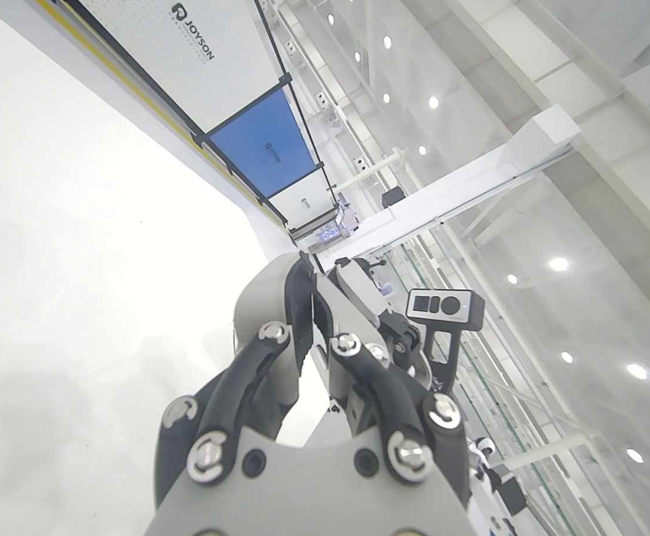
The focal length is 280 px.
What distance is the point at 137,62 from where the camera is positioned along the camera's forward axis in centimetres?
156.9

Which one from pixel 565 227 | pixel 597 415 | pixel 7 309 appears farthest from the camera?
pixel 597 415

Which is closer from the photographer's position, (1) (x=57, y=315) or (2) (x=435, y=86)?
(1) (x=57, y=315)

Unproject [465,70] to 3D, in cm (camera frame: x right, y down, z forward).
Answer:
(194.9, -276.2, 383.5)

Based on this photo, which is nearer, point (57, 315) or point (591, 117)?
point (57, 315)

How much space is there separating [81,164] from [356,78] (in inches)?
278.23

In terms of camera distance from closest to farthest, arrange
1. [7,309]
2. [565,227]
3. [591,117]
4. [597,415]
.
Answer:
1. [7,309]
2. [591,117]
3. [565,227]
4. [597,415]

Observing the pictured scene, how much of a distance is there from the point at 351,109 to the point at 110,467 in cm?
715.2

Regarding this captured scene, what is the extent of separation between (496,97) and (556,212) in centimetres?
170.8

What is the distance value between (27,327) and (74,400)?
0.059m

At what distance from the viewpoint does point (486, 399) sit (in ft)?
18.606

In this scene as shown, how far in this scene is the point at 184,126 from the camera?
2.058 meters

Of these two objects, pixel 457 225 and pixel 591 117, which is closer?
pixel 591 117

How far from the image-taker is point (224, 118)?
6.958 feet

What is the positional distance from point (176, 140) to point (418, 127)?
184.26 inches

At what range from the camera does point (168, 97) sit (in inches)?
71.12

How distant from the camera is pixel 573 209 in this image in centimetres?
339.8

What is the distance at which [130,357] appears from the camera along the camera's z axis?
0.728 feet

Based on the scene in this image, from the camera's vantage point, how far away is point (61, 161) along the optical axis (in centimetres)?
25.1

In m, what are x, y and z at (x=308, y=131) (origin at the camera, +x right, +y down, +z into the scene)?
(-0.171, -1.349, 2.633)

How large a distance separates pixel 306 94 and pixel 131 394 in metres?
7.120

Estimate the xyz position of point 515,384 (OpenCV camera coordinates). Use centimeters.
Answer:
(384.4, 235.5, 550.4)

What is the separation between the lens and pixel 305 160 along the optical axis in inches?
116.01
